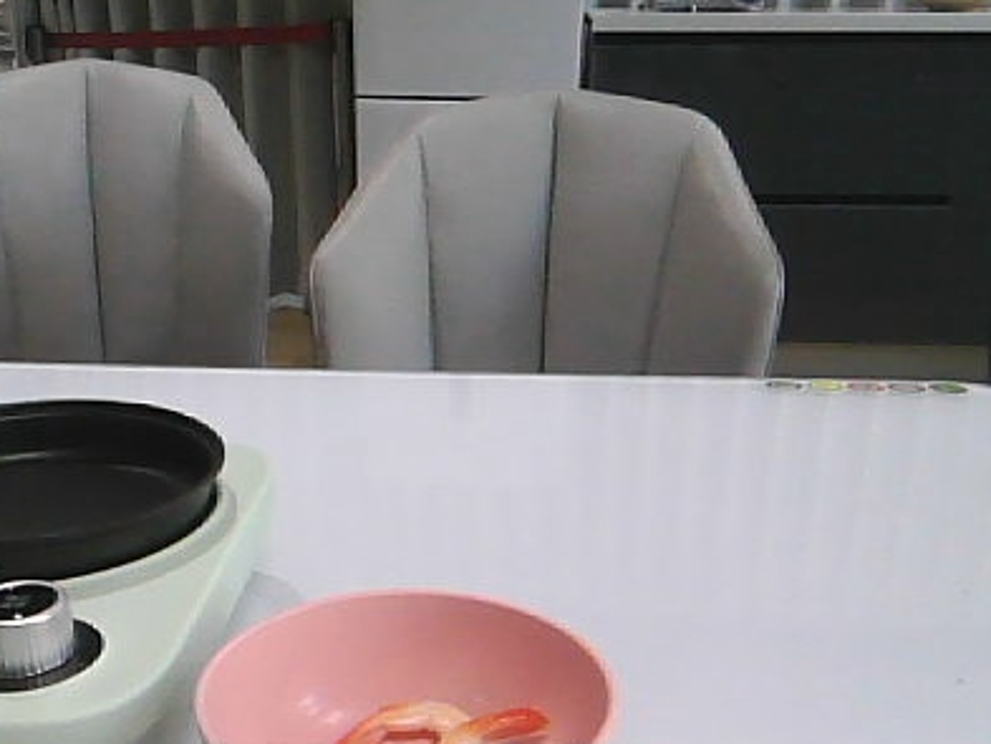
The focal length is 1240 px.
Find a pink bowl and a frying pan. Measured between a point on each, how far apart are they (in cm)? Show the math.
Pink bowl: pixel (321, 664), depth: about 44.1 cm
Frying pan: pixel (59, 488), depth: about 55.7 cm
Gap across the image: about 14.1 cm
Depth gap = 55.7 - 44.1 = 11.6 cm
Distance = sqrt(gap across the image^2 + depth gap^2) = sqrt(14.1^2 + 11.6^2) = 18.3 cm
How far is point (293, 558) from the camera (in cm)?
62.2
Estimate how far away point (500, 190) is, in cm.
134.0
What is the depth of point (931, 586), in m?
0.592
